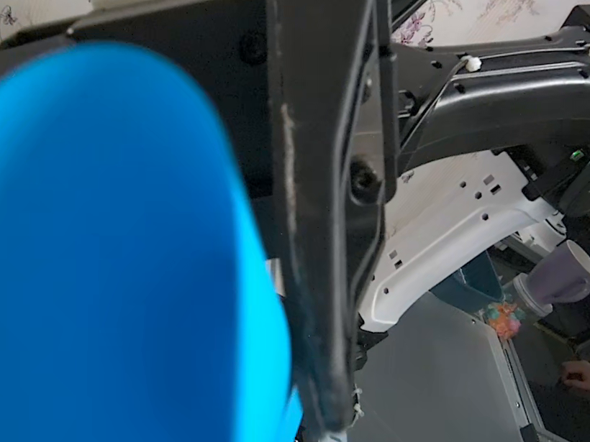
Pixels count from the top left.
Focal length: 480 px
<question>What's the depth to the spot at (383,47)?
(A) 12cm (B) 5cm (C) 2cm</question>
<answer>A</answer>
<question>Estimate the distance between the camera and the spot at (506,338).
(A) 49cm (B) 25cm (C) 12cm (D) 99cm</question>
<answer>D</answer>
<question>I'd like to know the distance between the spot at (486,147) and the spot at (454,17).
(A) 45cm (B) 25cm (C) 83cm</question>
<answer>A</answer>
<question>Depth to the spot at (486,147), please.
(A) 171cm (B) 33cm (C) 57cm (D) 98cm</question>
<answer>B</answer>
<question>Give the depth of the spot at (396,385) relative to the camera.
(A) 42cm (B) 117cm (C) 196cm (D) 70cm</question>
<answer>D</answer>
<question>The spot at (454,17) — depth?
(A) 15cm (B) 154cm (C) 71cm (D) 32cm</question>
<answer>C</answer>
